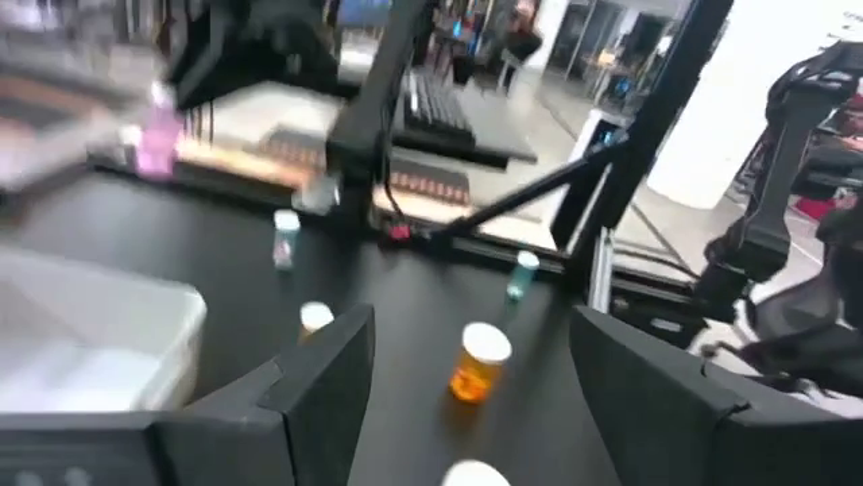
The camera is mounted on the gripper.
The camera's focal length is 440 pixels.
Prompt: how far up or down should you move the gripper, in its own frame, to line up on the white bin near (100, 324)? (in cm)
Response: Down 12.6 centimeters.

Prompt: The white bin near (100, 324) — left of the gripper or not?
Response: Yes.

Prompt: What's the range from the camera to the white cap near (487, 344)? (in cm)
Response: 41.4 centimeters.

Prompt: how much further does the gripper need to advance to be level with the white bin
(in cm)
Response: 21.5 centimeters.

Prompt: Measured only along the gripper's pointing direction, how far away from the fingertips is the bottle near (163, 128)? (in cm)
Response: 23.0 centimeters.

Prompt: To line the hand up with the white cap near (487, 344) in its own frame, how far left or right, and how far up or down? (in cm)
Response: Right 3.8 centimeters, down 17.3 centimeters.

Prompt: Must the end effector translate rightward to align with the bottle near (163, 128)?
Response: No.

